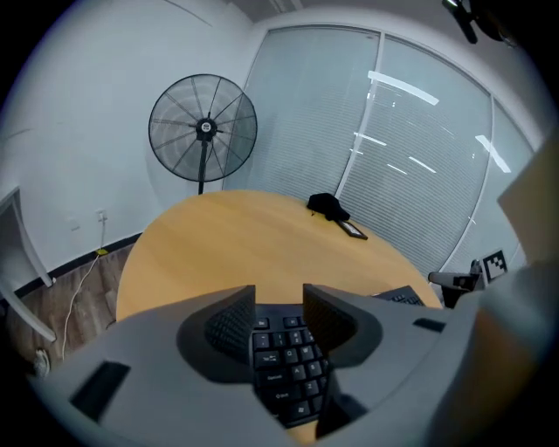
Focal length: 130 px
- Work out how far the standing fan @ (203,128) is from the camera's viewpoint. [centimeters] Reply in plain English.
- In camera coordinates, the standing fan @ (203,128) has a depth of 70.5 cm.
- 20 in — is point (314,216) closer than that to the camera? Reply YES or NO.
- NO
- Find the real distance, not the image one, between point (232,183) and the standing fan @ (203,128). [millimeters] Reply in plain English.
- The straight-line distance between point (232,183) and the standing fan @ (203,128) is 572 mm.
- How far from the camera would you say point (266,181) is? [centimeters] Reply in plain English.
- In this image, the depth of point (266,181) is roughly 105.9 cm.
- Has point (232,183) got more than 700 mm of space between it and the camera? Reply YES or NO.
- YES
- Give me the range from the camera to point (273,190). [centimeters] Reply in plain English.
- Seen from the camera, point (273,190) lies at a depth of 105.5 cm.
